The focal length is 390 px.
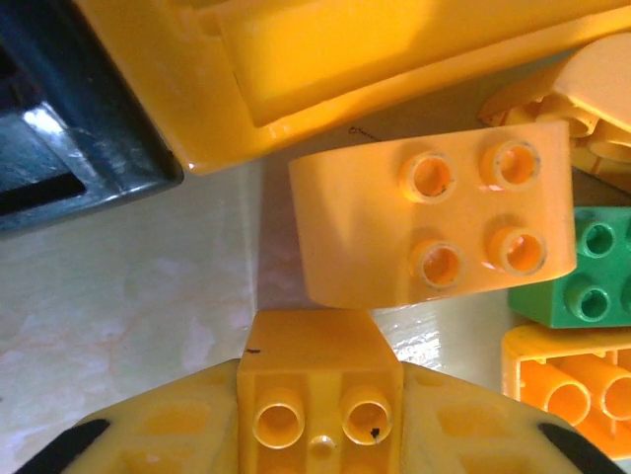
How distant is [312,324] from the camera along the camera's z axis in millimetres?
99

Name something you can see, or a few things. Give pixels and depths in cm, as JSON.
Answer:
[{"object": "small orange-yellow brick", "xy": [317, 379], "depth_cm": 7.3}, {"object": "orange-yellow bin", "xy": [394, 59], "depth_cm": 7.0}, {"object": "black bin", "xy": [59, 129], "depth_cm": 5.8}]

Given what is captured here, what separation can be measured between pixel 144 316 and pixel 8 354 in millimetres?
38

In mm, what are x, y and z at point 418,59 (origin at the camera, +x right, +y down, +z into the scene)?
(19, -33, 71)

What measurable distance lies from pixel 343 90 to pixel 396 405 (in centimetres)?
6.0

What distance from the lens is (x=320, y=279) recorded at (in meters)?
0.077

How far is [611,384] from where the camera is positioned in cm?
10.2

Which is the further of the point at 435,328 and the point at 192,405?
the point at 435,328

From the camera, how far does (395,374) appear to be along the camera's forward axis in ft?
0.240

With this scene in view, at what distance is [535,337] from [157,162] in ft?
0.347

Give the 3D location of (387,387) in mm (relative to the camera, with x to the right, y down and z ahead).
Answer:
(14, 29, 73)

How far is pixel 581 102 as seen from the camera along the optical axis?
80 mm

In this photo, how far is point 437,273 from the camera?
0.072 m

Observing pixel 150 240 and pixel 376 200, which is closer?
pixel 376 200

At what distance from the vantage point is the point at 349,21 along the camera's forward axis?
0.062 m

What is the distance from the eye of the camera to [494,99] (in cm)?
10.4

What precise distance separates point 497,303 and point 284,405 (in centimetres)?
7.7
